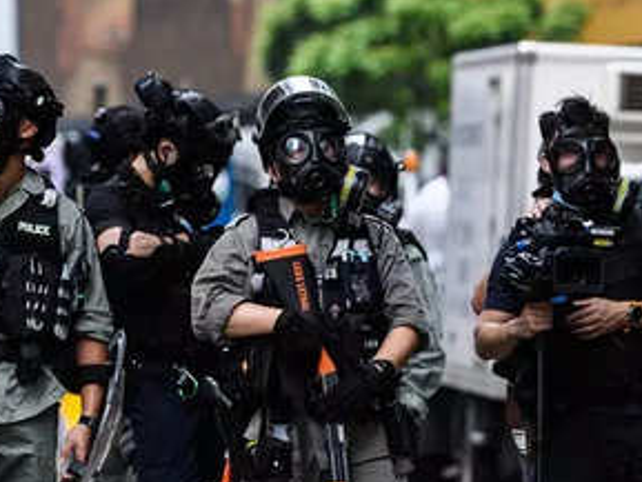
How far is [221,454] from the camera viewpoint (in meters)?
10.8

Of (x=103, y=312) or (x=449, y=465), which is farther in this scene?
(x=449, y=465)

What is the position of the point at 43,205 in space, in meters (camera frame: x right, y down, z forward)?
(-0.85, -0.11, 9.89)

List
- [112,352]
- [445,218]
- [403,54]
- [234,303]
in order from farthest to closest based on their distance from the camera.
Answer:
[403,54] → [445,218] → [112,352] → [234,303]

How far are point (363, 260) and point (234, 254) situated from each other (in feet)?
1.30

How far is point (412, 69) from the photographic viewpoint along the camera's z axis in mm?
74143

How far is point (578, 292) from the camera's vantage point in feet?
31.8

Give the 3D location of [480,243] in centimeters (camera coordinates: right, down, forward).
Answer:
(103, 1, 2077)

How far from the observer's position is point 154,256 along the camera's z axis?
1061cm

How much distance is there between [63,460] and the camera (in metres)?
10.1

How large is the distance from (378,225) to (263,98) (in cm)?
55

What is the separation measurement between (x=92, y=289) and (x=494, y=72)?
10596mm

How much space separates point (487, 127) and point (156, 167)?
999cm

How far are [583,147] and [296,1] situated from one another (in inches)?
2758

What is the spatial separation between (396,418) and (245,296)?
0.58 m

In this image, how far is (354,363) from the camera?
959 cm

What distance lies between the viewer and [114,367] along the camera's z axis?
11199 millimetres

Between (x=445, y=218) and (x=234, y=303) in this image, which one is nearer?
(x=234, y=303)

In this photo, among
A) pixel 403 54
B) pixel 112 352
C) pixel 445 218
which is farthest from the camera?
pixel 403 54

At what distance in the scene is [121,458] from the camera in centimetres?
1204

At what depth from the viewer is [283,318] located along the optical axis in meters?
9.45

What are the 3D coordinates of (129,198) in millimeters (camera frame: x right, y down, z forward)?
(-640, -141, 10797)

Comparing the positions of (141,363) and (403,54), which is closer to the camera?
(141,363)
